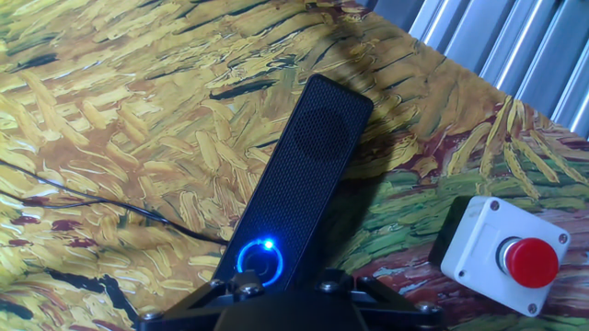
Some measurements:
I'd like the distance from the camera to the spot at pixel (386, 67). Measure in cm.

38.8 centimetres or so.

is the spot at pixel (47, 124) closer than 87 centimetres to the camera
Return a boolean.

True

how much further back is the spot at pixel (430, 270) compared to the spot at pixel (266, 234)
Measure in cm.

4.9 centimetres farther.

What's the distance from my viewpoint to the spot at pixel (375, 118)? Measure in cm.

I'd estimate 38.5 centimetres.

How far back from the lens is the spot at pixel (389, 88)? Measure in cm.

The camera is 38.7 centimetres from the spot at pixel (389, 88).

does the spot at pixel (133, 294) exceed 56 centimetres in distance from the camera
Return a boolean.

False

How far is the spot at pixel (430, 270) away from the spot at pixel (47, 124)? Measure in cm.

It comes to 37.5 centimetres.

